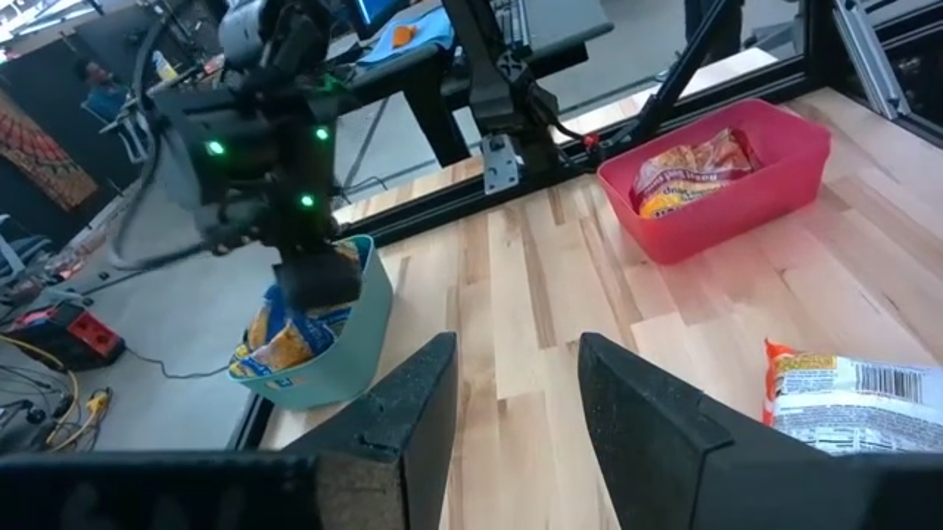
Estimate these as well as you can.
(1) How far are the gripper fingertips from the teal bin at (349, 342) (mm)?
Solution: ~391 mm.
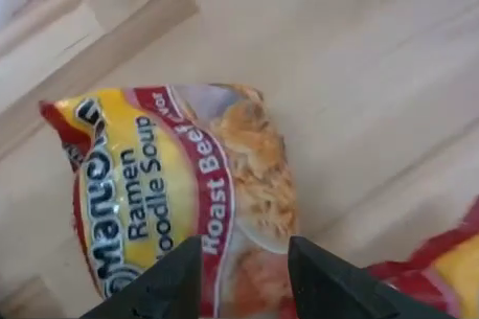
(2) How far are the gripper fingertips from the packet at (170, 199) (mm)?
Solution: ~51 mm.
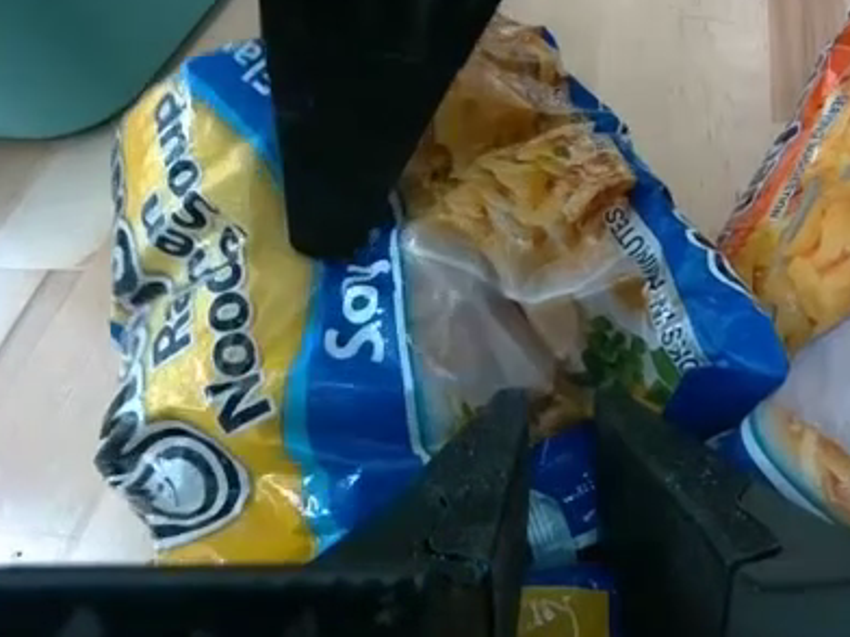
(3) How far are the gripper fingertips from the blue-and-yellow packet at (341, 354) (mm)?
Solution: ~36 mm.
